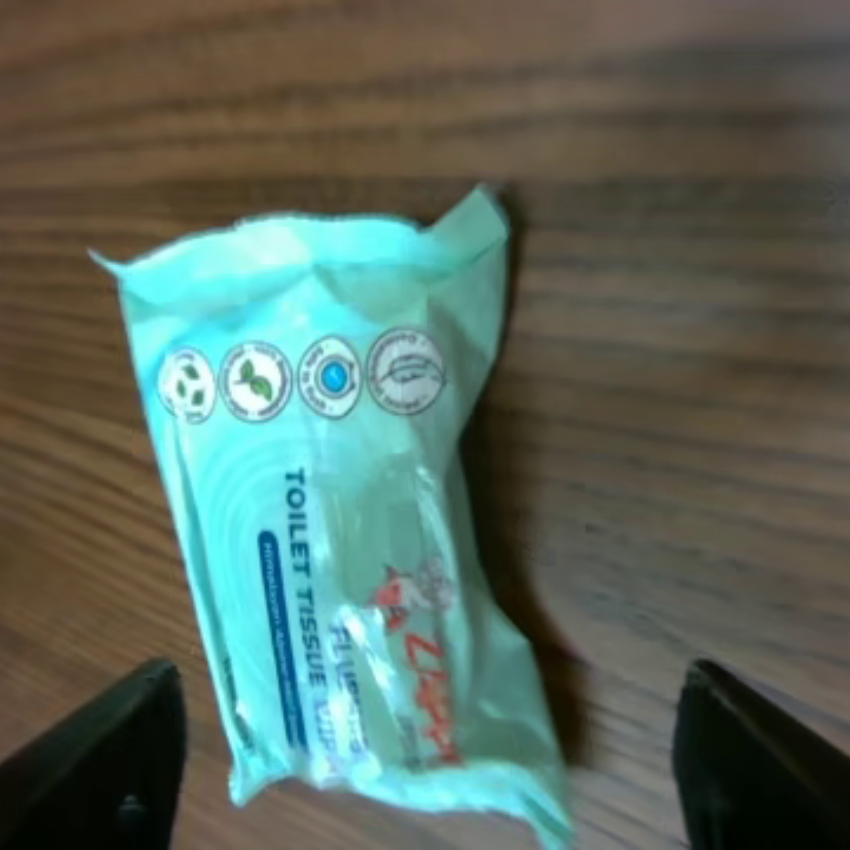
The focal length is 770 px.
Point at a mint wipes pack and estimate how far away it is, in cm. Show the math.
Position in the image: (317, 322)
Edges: (300, 216), (371, 797)
Size in pixels = √((371 - 300)² + (797 - 216)²) = 585 px
Actual size ≈ 11.0 cm
Distance from the camera = focal length × actual size / size in pixels = 770 × 11.0 / 585 = 14.5 cm
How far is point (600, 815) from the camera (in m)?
0.159
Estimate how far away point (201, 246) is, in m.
0.142
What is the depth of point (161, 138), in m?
0.167
